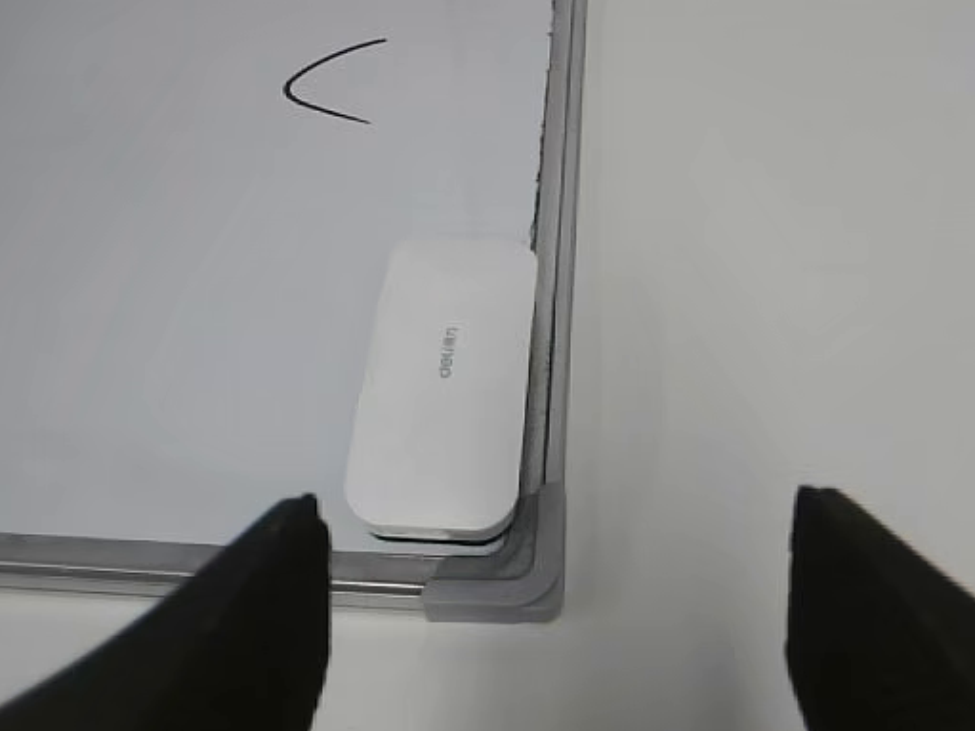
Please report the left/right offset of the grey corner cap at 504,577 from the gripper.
left by 0.015 meters
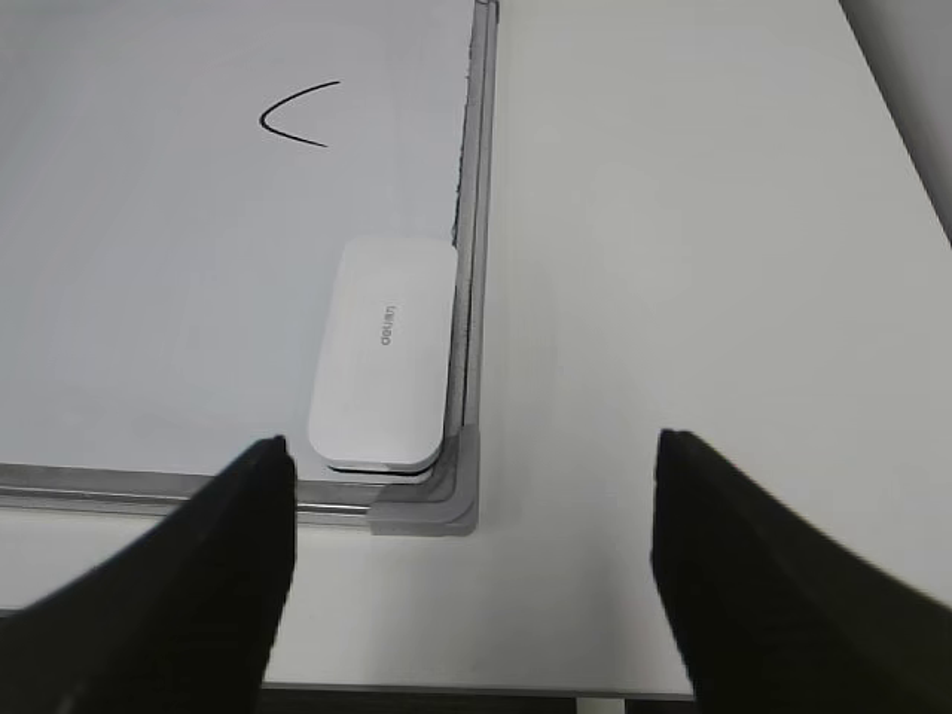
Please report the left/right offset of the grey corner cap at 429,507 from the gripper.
left by 0.016 meters
